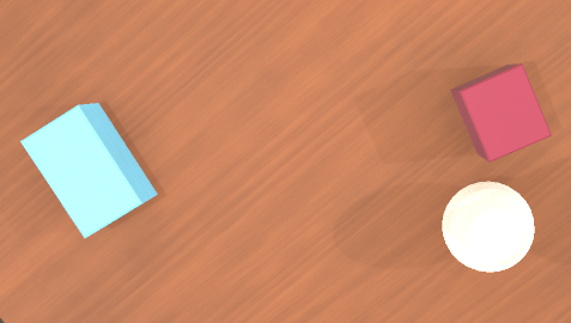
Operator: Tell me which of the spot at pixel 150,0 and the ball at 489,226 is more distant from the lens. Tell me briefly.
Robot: It would be the spot at pixel 150,0.
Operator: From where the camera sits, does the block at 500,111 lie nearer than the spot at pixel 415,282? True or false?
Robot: true
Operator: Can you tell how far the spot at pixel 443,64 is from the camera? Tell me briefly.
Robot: 278 millimetres, roughly.
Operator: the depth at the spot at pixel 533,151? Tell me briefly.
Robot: 278 millimetres or so.
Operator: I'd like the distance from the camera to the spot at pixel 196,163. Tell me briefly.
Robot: I'd say 299 millimetres.
